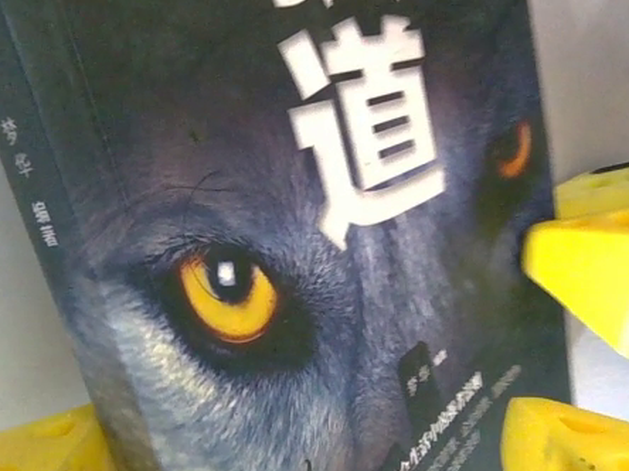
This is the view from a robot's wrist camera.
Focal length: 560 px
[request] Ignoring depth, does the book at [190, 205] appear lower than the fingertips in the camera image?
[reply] no
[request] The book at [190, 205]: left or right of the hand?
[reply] left
